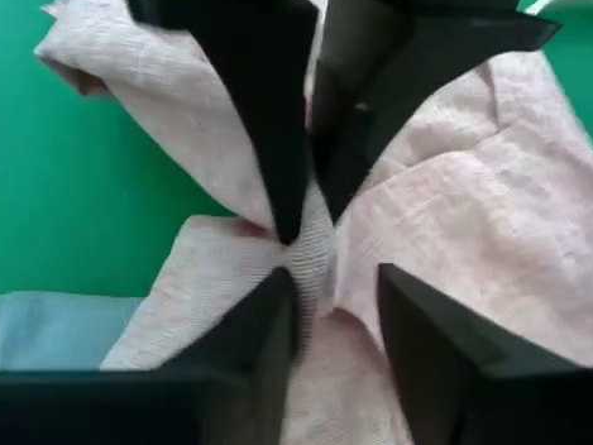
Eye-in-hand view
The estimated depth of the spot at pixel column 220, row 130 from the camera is 15.0 centimeters.
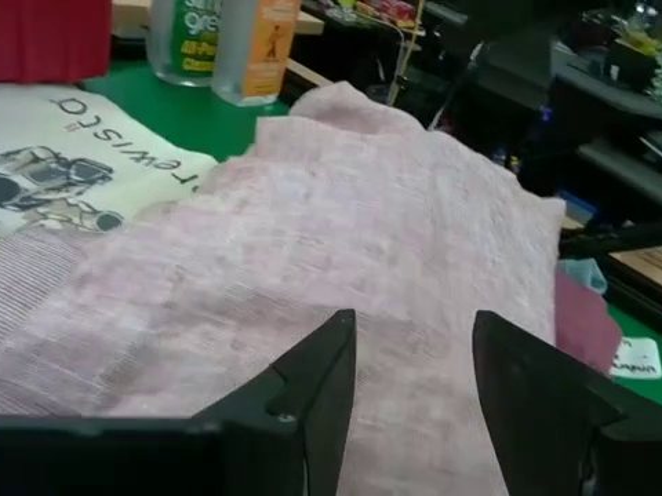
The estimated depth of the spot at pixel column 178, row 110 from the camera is 44.7 centimeters.
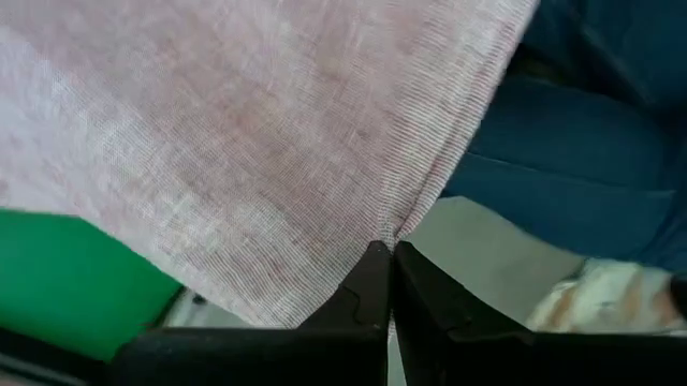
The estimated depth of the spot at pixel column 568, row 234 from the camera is 44.9 centimeters.
